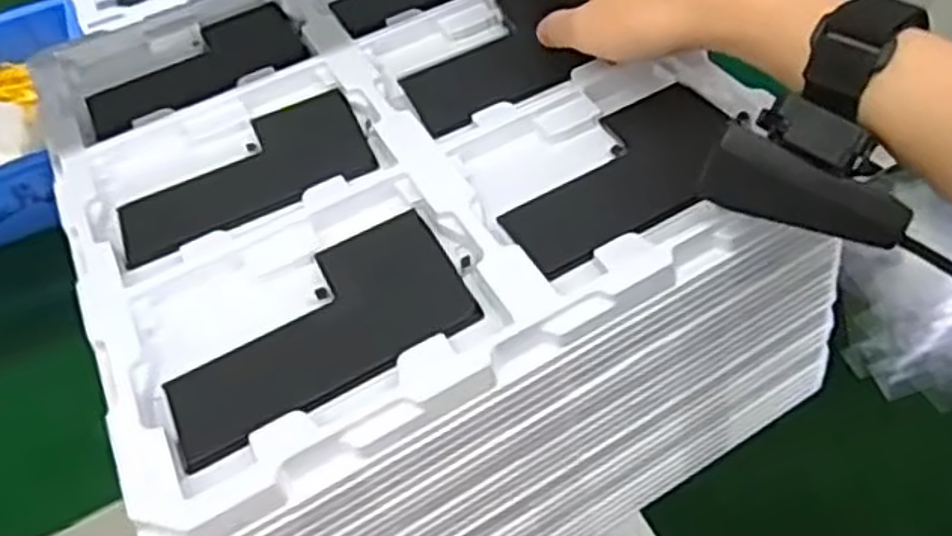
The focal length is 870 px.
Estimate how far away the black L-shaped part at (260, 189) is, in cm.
37.9
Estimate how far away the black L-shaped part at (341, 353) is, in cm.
31.1
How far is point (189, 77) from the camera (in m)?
0.439
